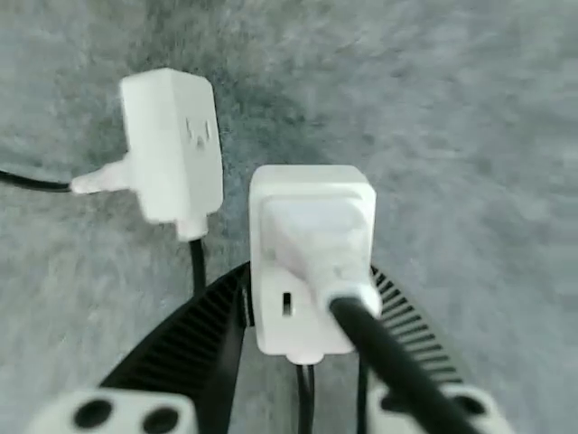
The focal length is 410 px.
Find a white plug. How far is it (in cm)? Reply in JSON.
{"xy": [172, 165], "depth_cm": 12.7}
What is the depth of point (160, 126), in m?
0.126
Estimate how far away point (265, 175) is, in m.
0.111
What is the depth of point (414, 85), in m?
0.133
